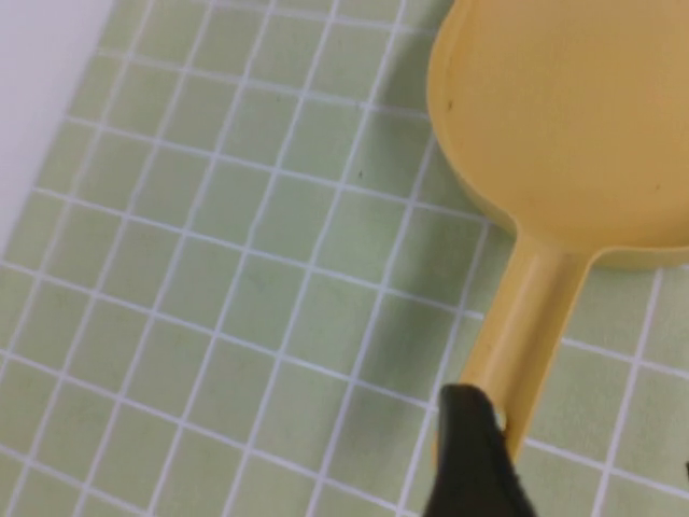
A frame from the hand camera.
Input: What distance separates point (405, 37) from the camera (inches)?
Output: Around 14.3 inches.
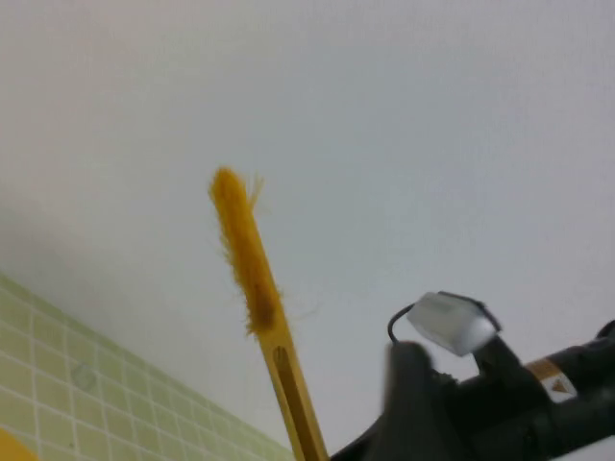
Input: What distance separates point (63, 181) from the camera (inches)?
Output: Around 21.4 inches.
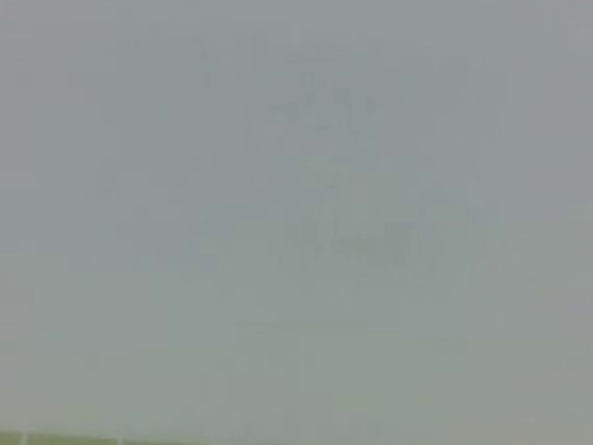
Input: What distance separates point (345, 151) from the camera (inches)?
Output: Around 21.6 inches.
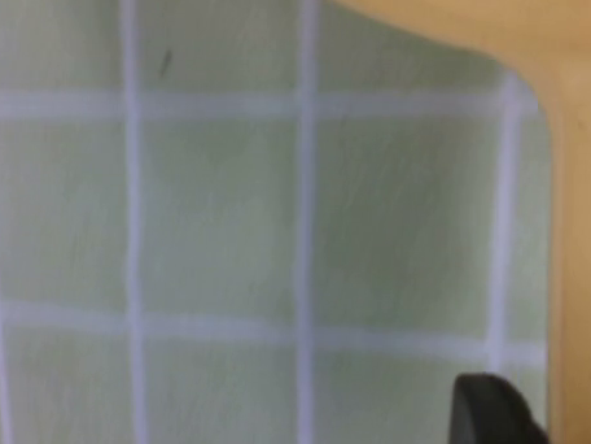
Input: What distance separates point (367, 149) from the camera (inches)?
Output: Around 6.5 inches.
